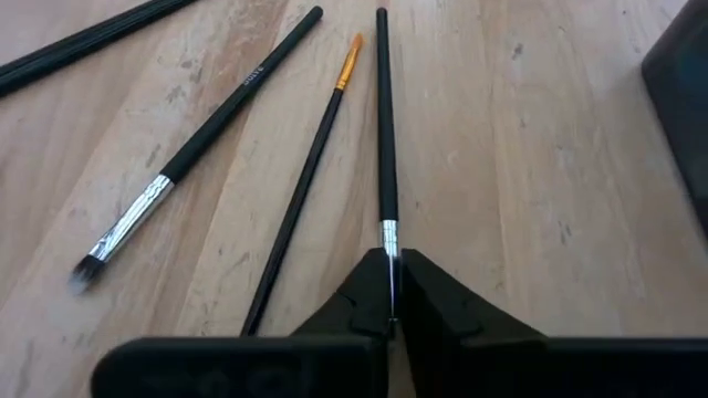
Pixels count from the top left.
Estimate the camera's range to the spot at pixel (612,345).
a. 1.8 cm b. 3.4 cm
b

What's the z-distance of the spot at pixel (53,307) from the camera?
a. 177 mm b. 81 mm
b

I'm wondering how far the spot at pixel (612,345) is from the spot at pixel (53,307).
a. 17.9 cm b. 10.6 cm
b

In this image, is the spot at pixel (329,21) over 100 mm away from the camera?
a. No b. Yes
b

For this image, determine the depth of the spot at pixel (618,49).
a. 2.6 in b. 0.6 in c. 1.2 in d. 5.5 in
d

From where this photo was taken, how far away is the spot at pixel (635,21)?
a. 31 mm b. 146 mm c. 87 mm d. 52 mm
b

